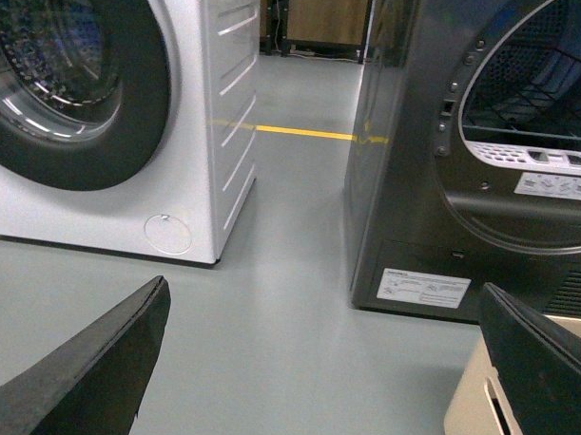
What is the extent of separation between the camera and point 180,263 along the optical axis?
0.879 meters

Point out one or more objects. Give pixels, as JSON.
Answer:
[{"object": "grey floor", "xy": [266, 349]}]

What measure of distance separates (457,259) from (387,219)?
0.508ft

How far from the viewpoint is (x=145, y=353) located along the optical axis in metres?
0.086

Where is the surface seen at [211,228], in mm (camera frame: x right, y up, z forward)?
(-170, -24, 817)

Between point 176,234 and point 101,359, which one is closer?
point 101,359

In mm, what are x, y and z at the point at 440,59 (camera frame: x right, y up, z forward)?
(217, 229, 550)

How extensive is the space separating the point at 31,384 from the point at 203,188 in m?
0.726

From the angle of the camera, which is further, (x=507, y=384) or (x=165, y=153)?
(x=165, y=153)

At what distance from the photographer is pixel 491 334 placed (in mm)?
94

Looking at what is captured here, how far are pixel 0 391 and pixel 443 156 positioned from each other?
646 mm

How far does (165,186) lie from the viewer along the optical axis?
77.6 centimetres

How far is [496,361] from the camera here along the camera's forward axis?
9.2cm

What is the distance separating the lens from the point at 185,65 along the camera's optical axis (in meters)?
0.659

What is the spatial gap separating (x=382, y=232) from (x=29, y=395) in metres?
0.668

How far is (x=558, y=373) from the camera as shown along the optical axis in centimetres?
7.4

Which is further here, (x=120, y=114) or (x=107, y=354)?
(x=120, y=114)

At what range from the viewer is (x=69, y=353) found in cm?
6.9
